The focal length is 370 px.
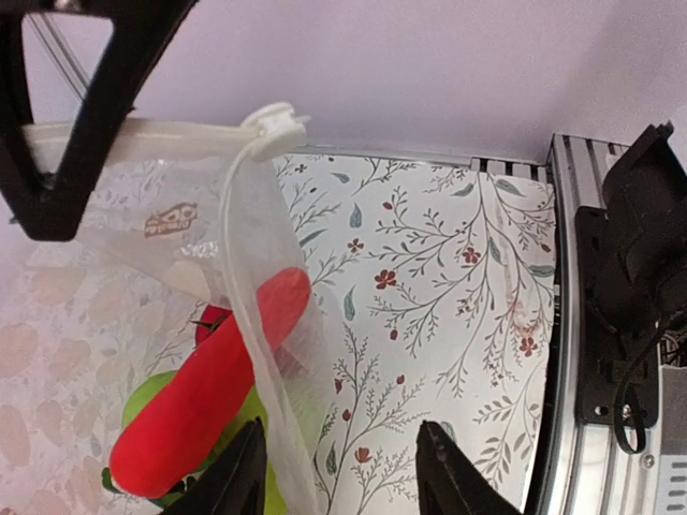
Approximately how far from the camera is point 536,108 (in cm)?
34.7

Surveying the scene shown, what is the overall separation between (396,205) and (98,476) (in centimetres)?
38.8

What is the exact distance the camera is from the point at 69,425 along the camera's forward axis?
275 millimetres

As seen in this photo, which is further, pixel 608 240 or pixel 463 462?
pixel 608 240

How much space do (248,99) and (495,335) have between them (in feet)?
1.34

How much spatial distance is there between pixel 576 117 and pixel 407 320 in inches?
11.89

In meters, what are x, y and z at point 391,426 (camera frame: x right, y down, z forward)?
(0.036, 0.122, 0.235)

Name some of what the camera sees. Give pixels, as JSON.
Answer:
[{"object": "chili", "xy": [204, 397]}]

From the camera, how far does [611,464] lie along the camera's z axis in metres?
0.18

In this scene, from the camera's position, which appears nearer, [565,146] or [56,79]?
[565,146]

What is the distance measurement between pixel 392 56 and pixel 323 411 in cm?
34.6

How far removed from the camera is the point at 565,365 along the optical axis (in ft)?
0.76

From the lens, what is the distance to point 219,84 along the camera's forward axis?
0.44m

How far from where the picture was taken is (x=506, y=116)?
367 mm

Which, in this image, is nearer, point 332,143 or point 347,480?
point 347,480

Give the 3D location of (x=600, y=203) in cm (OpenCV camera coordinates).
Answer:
(26.0, -5.0, 30.1)

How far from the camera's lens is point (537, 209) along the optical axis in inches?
12.31

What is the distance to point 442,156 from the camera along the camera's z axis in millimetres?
406
